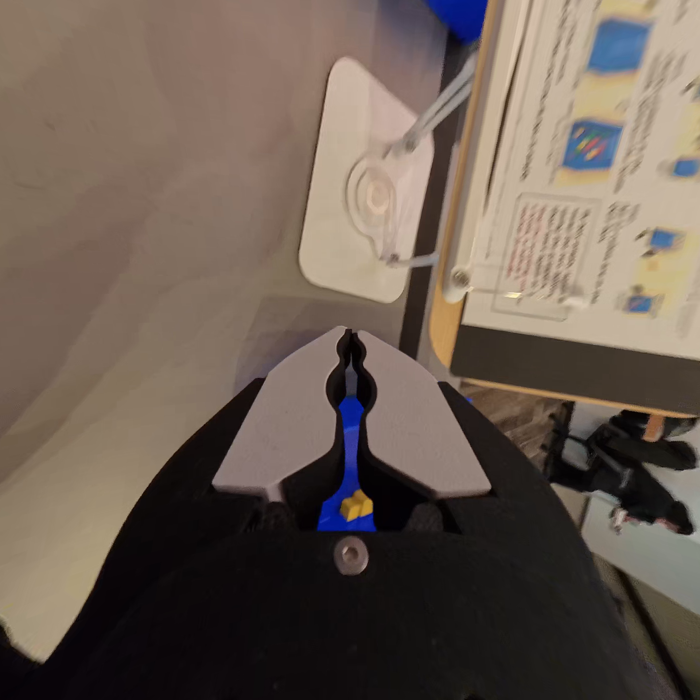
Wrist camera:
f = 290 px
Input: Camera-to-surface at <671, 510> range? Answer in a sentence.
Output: It's roughly 283.0 centimetres from the lens.
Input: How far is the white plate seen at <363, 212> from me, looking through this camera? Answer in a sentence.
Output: It's 34.1 centimetres away.
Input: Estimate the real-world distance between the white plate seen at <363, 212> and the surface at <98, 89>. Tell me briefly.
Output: Straight line: 23.5 centimetres.
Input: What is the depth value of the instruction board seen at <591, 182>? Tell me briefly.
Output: Close to 20.0 centimetres.
